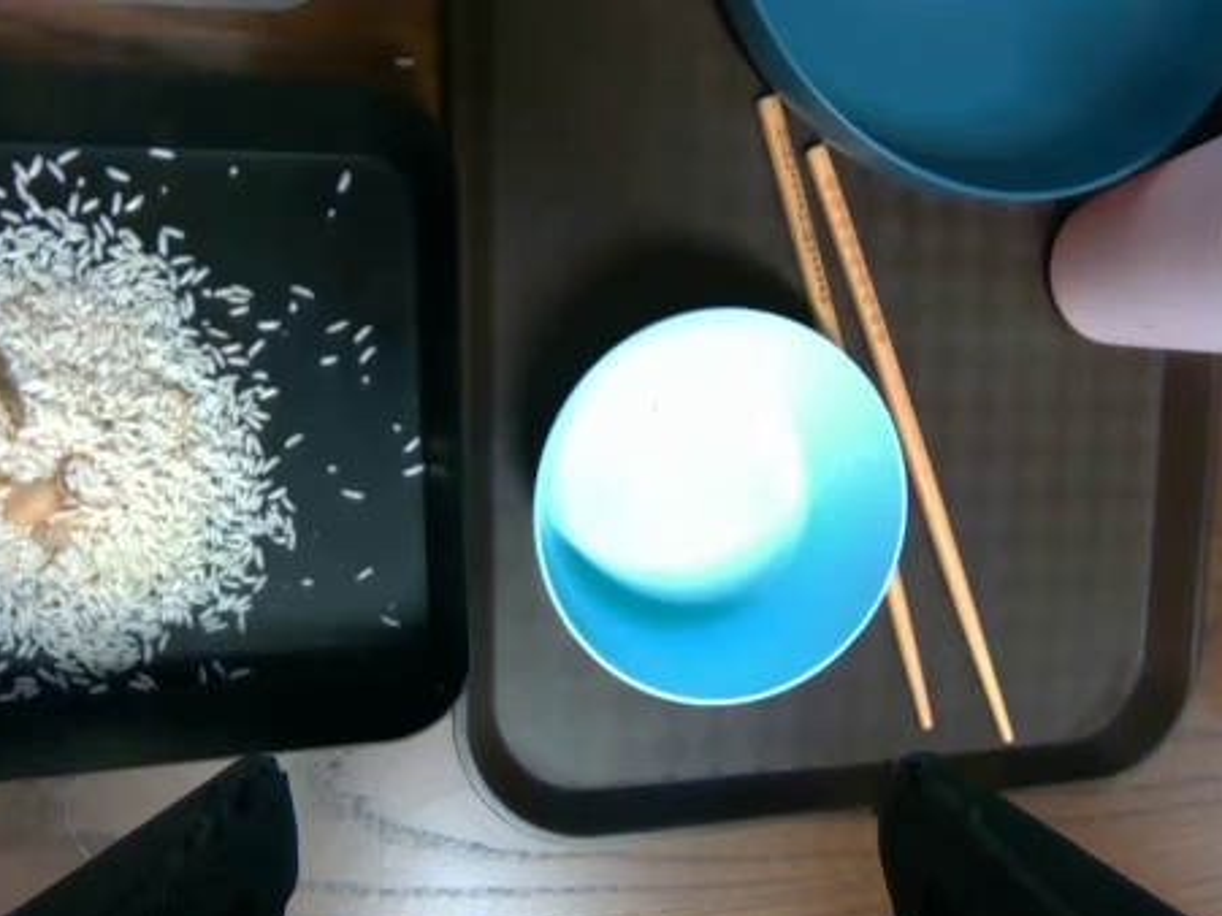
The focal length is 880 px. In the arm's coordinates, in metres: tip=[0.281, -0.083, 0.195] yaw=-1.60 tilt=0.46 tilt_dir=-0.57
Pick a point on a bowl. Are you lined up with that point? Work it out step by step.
Bowl: at (722, 464)
Going straight down, the gripper lands at: (424, 552)
Error right in the image ≈ 0.103 m
Error up in the image ≈ 0.029 m
Image right, in the arm's axes = (cos(yaw), sin(yaw)) = (cos(-1.60), sin(-1.60)) = (-0.029, -1.000)
Image up, in the arm's axes = (-sin(yaw), cos(yaw)) = (1.000, -0.029)
Move = error right × image right + error up × image up = 0.103 × (-0.029, -1.000) + 0.029 × (1.000, -0.029) = (0.026, -0.104) m
New position = tip + move = (0.281, -0.083) + (0.026, -0.104) = (0.307, -0.187) m
Distance to move = √(0.026² + (-0.104)²) = 0.107 m
Lined up (within 0.02 m)? 0.107 ≥ 0.02, so no
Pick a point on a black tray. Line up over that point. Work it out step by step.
Black tray: at (353, 678)
Going straight down, the gripper lands at: (424, 552)
Error right in the image ≈ -0.024 m
Error up in the image ≈ -0.041 m
Image right, in the arm's axes = (cos(yaw), sin(yaw)) = (cos(-1.60), sin(-1.60)) = (-0.029, -1.000)
Image up, in the arm's axes = (-sin(yaw), cos(yaw)) = (1.000, -0.029)
Move = error right × image right + error up × image up = -0.024 × (-0.029, -1.000) + (-0.041) × (1.000, -0.029) = (-0.040, 0.025) m
New position = tip + move = (0.281, -0.083) + (-0.040, 0.025) = (0.241, -0.058) m
Distance to move = √((-0.040)² + 0.025²) = 0.047 m
Lined up already (within 0.02 m)? 0.047 ≥ 0.02, so no
